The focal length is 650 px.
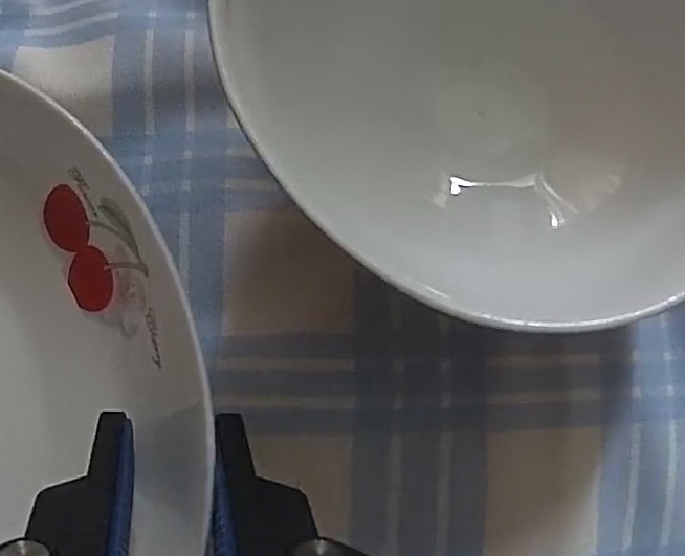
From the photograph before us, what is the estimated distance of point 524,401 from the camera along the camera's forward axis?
13.6 cm

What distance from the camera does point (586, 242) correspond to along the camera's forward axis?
12.0cm

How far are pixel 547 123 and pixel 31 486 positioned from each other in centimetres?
13.6

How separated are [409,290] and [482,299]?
1.3cm

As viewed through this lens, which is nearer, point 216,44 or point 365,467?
point 216,44

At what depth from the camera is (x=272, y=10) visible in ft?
0.365

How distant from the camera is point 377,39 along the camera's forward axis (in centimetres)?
12.9

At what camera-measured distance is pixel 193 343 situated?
0.354 ft

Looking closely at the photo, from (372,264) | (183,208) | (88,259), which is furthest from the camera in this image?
(183,208)

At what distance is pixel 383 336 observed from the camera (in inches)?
5.42

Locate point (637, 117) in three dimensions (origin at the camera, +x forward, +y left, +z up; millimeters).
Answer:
(126, -65, 33)

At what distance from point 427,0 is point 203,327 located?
87 mm

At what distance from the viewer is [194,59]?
0.152 metres

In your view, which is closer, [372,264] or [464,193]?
[372,264]

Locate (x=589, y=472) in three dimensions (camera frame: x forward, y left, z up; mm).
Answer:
(133, -57, -42)

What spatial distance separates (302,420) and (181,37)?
0.099 metres

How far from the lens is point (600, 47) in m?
0.131

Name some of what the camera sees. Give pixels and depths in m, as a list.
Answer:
- large plain white bowl (495,56): 0.137 m
